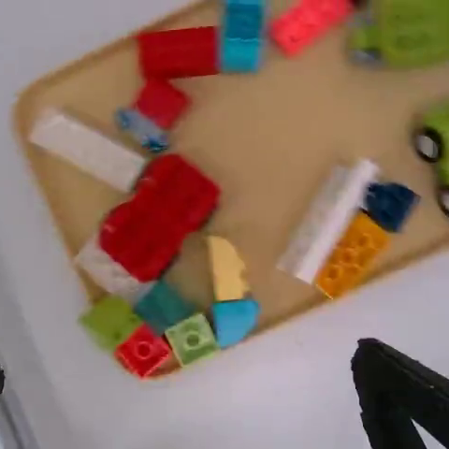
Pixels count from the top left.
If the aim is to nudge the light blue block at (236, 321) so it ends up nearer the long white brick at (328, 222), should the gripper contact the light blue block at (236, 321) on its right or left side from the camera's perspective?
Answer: left
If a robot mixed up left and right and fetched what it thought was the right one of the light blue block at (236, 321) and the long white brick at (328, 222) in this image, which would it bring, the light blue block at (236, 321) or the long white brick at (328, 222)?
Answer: the light blue block
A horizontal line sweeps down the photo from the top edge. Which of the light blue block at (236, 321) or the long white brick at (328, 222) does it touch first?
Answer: the long white brick
